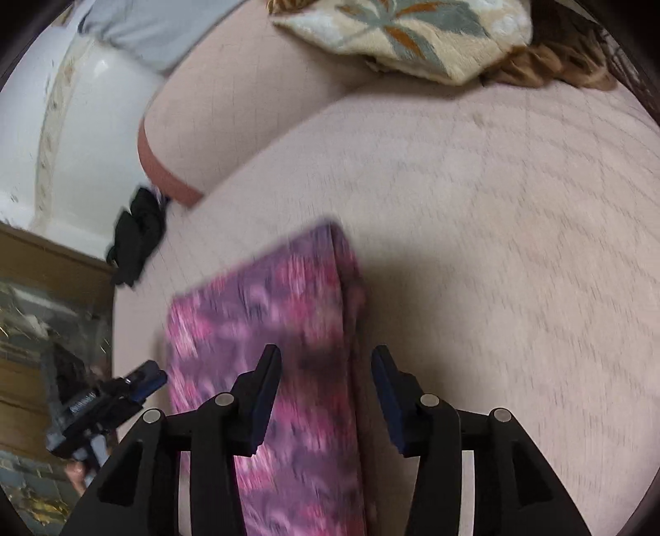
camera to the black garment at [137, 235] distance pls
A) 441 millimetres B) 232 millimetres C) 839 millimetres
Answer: A
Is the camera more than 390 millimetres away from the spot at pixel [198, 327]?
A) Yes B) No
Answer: B
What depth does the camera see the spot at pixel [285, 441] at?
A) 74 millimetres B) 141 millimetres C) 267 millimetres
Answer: B
